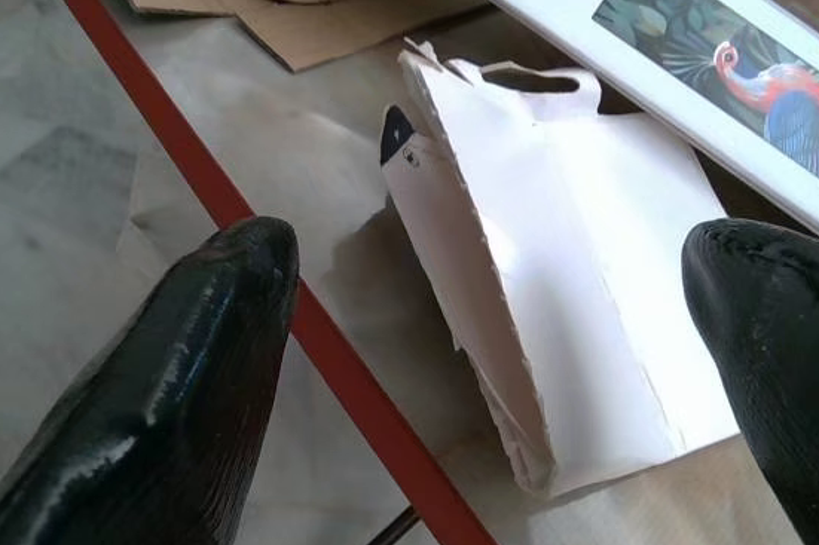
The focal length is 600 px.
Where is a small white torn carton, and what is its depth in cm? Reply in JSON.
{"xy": [547, 211], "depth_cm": 13.2}
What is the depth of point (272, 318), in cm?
8.2
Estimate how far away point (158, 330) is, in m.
0.063
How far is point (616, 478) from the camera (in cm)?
11.6
